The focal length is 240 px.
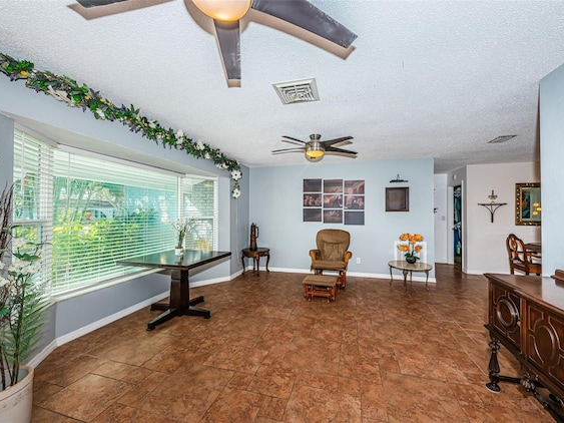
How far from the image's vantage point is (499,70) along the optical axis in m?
1.75

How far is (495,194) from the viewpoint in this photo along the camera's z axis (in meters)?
5.10

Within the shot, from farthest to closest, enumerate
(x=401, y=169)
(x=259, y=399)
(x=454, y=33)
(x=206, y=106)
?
(x=401, y=169) → (x=206, y=106) → (x=259, y=399) → (x=454, y=33)

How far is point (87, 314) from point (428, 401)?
11.2 ft

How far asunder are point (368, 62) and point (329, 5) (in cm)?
58

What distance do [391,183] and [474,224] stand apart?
2.21 m

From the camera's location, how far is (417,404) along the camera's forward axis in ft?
5.48

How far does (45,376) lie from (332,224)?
15.0 feet

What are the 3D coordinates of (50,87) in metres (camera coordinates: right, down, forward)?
(-1.81, -0.97, 1.98)

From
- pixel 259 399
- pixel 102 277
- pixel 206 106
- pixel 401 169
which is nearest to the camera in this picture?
pixel 259 399

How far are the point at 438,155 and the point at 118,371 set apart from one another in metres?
5.47

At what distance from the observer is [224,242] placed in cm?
488

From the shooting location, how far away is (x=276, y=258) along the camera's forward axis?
18.5ft

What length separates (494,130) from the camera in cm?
306

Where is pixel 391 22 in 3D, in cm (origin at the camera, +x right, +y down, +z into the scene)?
(60, -104, 131)

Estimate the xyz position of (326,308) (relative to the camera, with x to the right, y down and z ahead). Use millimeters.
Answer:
(636, 1381, 3430)

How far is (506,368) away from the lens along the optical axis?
2.04 meters

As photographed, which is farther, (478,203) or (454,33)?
(478,203)

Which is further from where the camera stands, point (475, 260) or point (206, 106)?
point (475, 260)

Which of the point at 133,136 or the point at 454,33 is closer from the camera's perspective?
the point at 454,33

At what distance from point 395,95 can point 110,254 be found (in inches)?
149

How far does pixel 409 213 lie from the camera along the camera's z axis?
4.84 m

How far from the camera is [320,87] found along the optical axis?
2055mm
